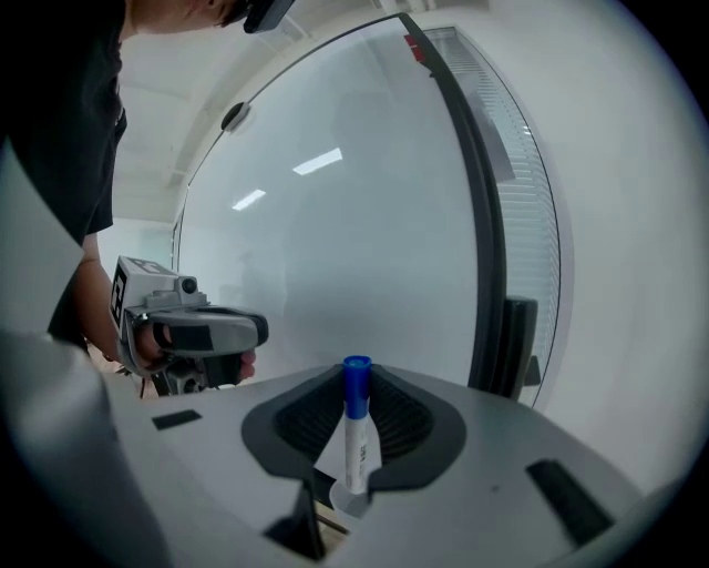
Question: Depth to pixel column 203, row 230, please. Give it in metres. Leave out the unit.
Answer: 0.396

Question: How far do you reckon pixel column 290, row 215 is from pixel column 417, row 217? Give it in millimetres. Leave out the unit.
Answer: 151

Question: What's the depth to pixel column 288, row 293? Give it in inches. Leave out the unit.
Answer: 7.8

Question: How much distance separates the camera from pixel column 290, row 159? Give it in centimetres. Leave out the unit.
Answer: 19.8

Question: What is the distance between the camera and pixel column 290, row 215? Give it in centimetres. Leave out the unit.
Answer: 19.5

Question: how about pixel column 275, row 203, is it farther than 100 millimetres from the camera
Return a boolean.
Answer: True

